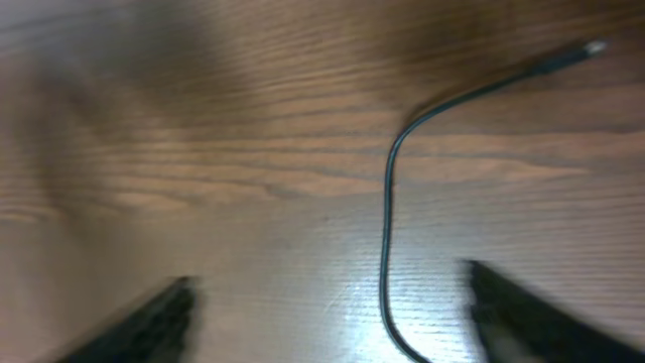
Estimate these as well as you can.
Operator: What's the straight distance from the point at (632, 204) over to the point at (425, 75)? (in cm)
Robot: 13.5
Operator: depth check: the point at (424, 58) vs the point at (48, 21), which is farther
Robot: point at (48, 21)
Operator: Distance between the point at (159, 143) and the point at (424, 58) please
(in cm)
Robot: 23.6
